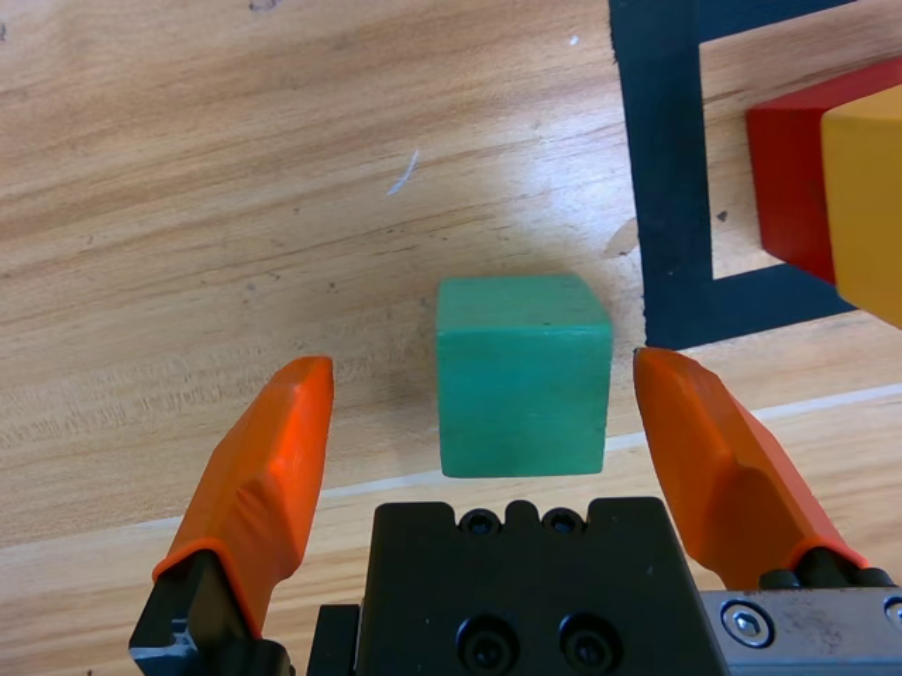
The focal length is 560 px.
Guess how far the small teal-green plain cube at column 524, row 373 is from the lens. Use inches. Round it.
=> It's roughly 5 inches from the lens.
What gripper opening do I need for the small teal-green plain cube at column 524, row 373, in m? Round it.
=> Probably around 0.04 meters.
